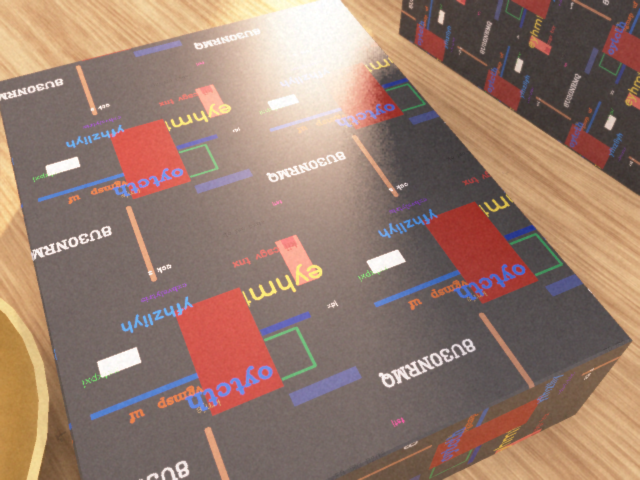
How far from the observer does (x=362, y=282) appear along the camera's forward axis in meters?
0.210

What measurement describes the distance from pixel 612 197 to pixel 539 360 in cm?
15.3

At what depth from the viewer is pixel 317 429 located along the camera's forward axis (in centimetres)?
17.9

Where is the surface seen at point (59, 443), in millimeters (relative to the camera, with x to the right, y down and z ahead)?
(-96, 75, 236)

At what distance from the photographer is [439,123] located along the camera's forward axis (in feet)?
0.849

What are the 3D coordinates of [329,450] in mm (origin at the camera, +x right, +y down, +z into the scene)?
(3, 58, 175)

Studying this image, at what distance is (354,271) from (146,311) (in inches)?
2.70

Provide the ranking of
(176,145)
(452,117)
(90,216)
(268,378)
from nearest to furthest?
(268,378) < (90,216) < (176,145) < (452,117)

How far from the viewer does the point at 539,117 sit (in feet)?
1.108

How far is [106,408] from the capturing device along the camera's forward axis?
183 millimetres

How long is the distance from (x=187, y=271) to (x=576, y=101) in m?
0.213

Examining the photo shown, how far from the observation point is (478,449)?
21.7 centimetres

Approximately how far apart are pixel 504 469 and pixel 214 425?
0.370ft

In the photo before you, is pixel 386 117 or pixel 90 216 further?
pixel 386 117

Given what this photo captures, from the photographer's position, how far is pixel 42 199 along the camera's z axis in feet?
0.764

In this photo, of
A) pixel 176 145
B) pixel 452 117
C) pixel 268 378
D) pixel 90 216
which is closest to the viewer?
pixel 268 378

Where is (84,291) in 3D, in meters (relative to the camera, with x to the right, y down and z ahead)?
(-0.077, 0.017, 0.208)

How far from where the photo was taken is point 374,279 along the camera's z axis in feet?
0.692

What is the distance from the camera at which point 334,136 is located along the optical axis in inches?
10.00

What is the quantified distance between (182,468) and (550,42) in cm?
25.6

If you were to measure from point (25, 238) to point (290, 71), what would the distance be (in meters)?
0.145

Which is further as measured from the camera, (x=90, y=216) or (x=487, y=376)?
(x=90, y=216)
